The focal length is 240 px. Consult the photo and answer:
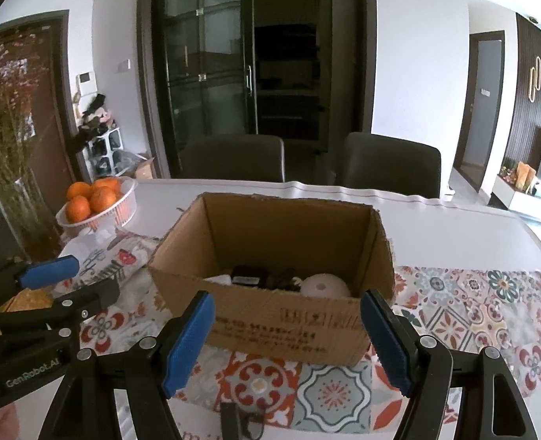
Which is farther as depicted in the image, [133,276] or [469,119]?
[469,119]

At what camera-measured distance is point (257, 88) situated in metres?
1.532

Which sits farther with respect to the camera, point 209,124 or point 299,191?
point 209,124

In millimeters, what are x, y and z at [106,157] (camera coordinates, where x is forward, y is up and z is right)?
(1553, 498, -1295)

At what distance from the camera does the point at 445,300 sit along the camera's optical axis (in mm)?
311

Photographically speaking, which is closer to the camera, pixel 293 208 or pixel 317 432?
pixel 317 432

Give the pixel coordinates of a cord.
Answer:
(231,427)

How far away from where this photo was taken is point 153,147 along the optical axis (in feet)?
5.449

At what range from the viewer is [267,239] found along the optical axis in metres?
0.343

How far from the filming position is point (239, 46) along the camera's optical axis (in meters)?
1.238

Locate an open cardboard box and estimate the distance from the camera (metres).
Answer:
[282, 324], 0.208 metres

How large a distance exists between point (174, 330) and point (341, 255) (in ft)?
0.928

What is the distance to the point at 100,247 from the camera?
1.190ft

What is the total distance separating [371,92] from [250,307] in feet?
4.445

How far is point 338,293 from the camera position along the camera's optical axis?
29.9 cm

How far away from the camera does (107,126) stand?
148.5 centimetres

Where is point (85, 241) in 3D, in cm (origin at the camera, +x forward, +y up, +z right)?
(32.9, -3.3, -32.1)

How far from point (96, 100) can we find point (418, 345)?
2.289 meters

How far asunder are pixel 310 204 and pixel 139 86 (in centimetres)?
178.1
